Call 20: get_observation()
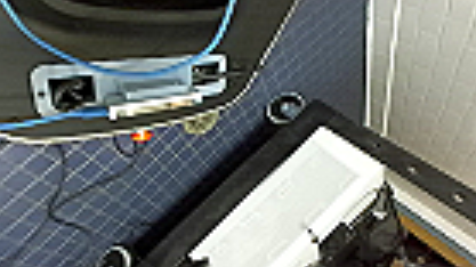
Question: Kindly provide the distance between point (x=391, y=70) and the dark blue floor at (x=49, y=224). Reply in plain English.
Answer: Taking depth into account, point (x=391, y=70) and the dark blue floor at (x=49, y=224) are 1361mm apart.

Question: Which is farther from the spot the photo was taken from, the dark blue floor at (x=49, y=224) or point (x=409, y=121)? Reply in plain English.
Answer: Of the dark blue floor at (x=49, y=224) and point (x=409, y=121), the camera is farther from point (x=409, y=121).

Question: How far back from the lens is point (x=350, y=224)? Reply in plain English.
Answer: Point (x=350, y=224) has a depth from the camera of 877mm.

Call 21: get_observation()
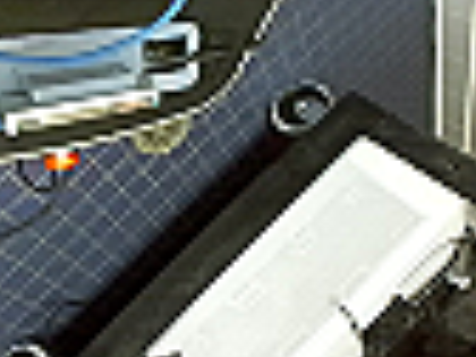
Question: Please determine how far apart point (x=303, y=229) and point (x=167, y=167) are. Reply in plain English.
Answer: The 3D distance between point (x=303, y=229) and point (x=167, y=167) comes to 295mm.

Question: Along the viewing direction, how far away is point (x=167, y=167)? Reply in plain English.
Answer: From the viewpoint of this photo, point (x=167, y=167) is 984mm away.

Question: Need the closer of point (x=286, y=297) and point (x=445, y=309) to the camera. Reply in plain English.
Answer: Comparing how far point (x=286, y=297) and point (x=445, y=309) are from the camera, the nearer is point (x=286, y=297).

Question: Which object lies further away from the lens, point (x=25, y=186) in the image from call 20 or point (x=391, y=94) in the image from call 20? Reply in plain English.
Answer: Of point (x=25, y=186) in the image from call 20 and point (x=391, y=94) in the image from call 20, the camera is farther from point (x=391, y=94) in the image from call 20.

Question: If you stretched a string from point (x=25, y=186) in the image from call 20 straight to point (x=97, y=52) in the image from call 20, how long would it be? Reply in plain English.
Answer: The direct distance between point (x=25, y=186) in the image from call 20 and point (x=97, y=52) in the image from call 20 works out to 534mm.

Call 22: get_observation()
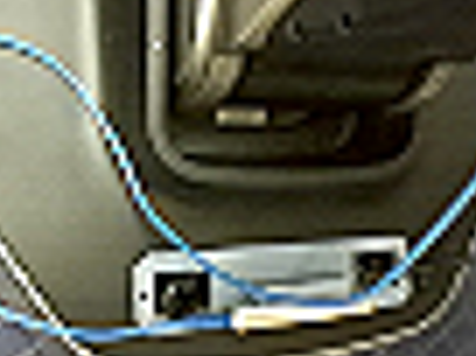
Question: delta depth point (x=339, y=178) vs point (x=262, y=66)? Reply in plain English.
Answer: Along the depth axis, point (x=339, y=178) lies beyond point (x=262, y=66) by 70mm.

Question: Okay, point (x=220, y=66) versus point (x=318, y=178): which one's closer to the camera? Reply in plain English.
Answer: In the depth comparison of point (x=220, y=66) and point (x=318, y=178), the closer one is point (x=220, y=66).

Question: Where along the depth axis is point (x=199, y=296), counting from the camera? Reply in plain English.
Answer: The distance between the camera and point (x=199, y=296) comes out to 412mm.

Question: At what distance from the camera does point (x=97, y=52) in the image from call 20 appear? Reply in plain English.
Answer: Point (x=97, y=52) in the image from call 20 is at a depth of 312mm.

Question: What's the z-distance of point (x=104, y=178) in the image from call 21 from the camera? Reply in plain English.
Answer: Looking through the camera, point (x=104, y=178) in the image from call 21 is about 894mm away.

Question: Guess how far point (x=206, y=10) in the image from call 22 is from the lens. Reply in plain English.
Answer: The distance from the camera to point (x=206, y=10) in the image from call 22 is 343mm.

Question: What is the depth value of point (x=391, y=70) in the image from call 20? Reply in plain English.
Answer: The estimated depth of point (x=391, y=70) in the image from call 20 from the camera is 1322mm.

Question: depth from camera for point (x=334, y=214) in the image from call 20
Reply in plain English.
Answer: Looking through the camera, point (x=334, y=214) in the image from call 20 is about 783mm away.

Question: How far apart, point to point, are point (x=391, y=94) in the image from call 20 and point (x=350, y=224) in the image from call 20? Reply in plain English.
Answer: A straight line from point (x=391, y=94) in the image from call 20 to point (x=350, y=224) in the image from call 20 would be 807mm long.

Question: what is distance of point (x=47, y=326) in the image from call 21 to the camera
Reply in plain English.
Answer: The range from the camera to point (x=47, y=326) in the image from call 21 is 985mm.

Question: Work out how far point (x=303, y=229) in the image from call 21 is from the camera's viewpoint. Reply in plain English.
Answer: The scene depth at point (x=303, y=229) in the image from call 21 is 866mm.

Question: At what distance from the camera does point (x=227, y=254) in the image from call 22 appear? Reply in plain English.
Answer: The estimated depth of point (x=227, y=254) in the image from call 22 from the camera is 425mm.

